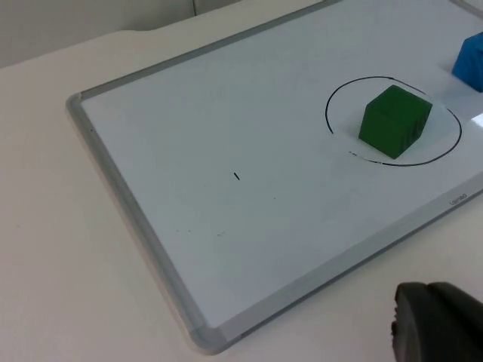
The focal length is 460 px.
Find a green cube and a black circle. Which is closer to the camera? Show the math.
Green cube: pixel (396, 116), depth ≈ 48.5 cm
Black circle: pixel (374, 77), depth ≈ 60.4 cm
Comparison: 48.5 < 60.4
Answer: green cube
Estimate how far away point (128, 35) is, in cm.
69.5
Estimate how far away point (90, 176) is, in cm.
51.7
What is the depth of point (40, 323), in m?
0.41
